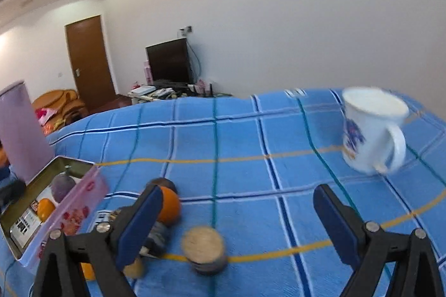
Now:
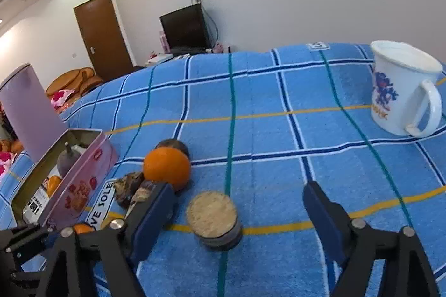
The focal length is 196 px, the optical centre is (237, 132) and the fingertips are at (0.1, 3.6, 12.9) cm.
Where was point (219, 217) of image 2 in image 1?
[209, 247]
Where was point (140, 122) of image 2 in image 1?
[129, 158]
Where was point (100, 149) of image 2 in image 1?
[93, 181]
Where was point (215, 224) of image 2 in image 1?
[206, 252]
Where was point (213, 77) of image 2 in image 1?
[198, 121]
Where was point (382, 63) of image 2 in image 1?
[352, 112]
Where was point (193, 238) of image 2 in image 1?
[185, 265]
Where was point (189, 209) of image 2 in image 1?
[181, 240]
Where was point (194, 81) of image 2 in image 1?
[180, 123]
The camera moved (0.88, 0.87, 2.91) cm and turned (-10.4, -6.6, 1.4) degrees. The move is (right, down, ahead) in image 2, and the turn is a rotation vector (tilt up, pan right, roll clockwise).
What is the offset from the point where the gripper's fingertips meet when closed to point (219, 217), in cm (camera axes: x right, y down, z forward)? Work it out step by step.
Same point in image 1: (209, 247)
Lens distortion: too large to triangulate
Depth by eye ≈ 12.3 cm
Right of the camera ≈ -1.2 cm
Down from the camera ≈ 5.7 cm
From the fingertips = (right, down, depth) − fingertips = (-1.2, 5.7, 12.3) − (0.1, 3.6, 12.9) = (-1.3, 2.1, -0.6) cm
If I closed now, would that point be between the fingertips? no
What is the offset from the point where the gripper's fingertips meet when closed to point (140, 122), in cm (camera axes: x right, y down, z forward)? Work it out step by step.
Same point in image 1: (129, 158)
Lens distortion: too large to triangulate
Depth by eye ≈ 29.8 cm
Right of the camera ≈ -16.0 cm
Down from the camera ≈ -1.7 cm
From the fingertips = (right, down, depth) − fingertips = (-16.0, -1.7, 29.8) − (0.1, 3.6, 12.9) = (-16.1, -5.3, 16.9) cm
If I closed now, would that point be between the fingertips? no
